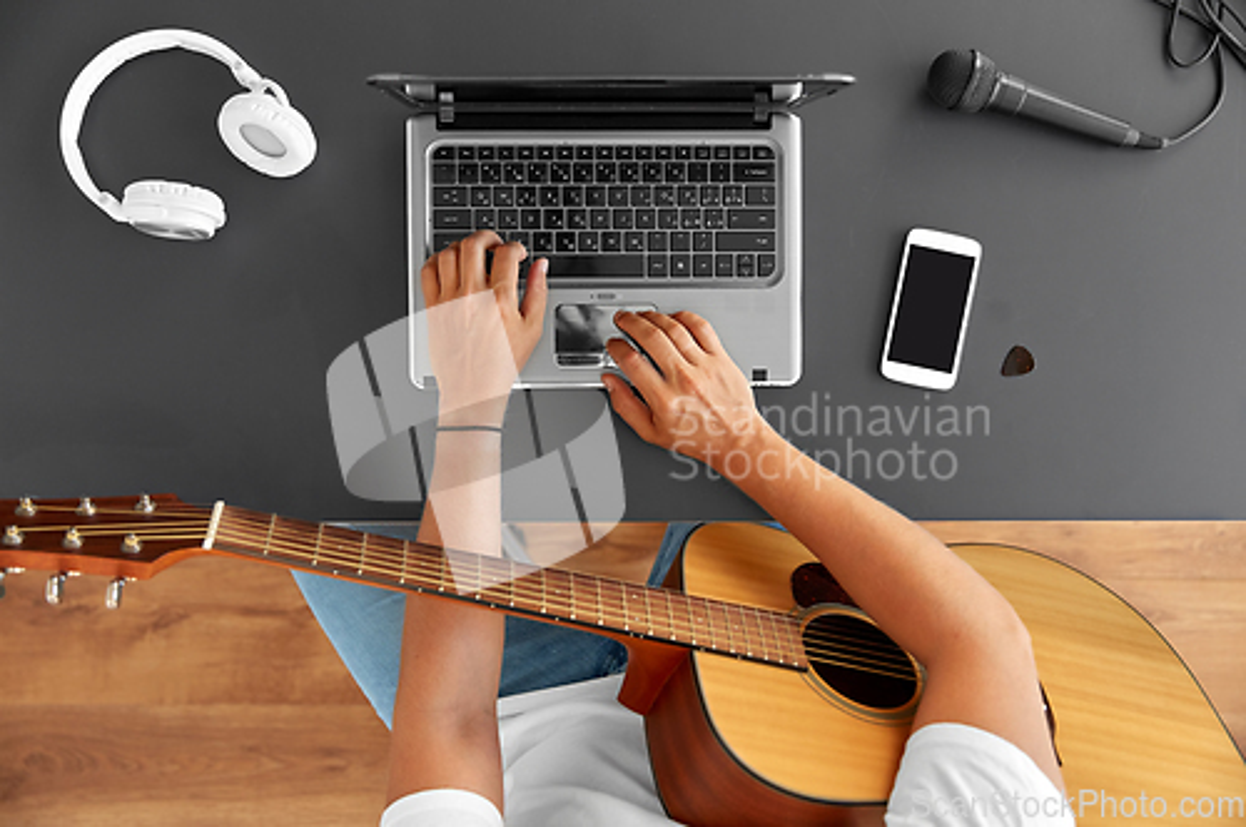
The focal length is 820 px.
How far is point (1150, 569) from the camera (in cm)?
88.3
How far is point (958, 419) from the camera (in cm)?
67.8
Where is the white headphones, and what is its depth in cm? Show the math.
Pixel: (237, 125)
Opposite edges: (61, 150), (310, 128)
Apparent size = √((310 - 61)² + (150 - 128)²) = 250 px
Real size ≈ 18.4 cm
Distance = focal length × real size / apparent size = 820 × 18.4 / 250 = 60.4 cm
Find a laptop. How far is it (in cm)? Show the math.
Pixel: (619, 205)
Opposite edges: (409, 160), (798, 240)
Apparent size = √((798 - 409)² + (240 - 160)²) = 397 px
Real size ≈ 31.5 cm
Distance = focal length × real size / apparent size = 820 × 31.5 / 397 = 65.1 cm
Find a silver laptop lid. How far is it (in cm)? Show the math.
Pixel: (609, 95)
Opposite edges: (375, 85), (853, 80)
Apparent size = √((853 - 375)² + (85 - 80)²) = 478 px
Real size ≈ 37.5 cm
Distance = focal length × real size / apparent size = 820 × 37.5 / 478 = 64.3 cm
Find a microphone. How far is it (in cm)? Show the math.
Pixel: (1022, 98)
Opposite edges: (930, 68), (1165, 145)
Apparent size = √((1165 - 930)² + (145 - 68)²) = 247 px
Real size ≈ 19.8 cm
Distance = focal length × real size / apparent size = 820 × 19.8 / 247 = 65.7 cm
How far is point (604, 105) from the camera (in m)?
0.639
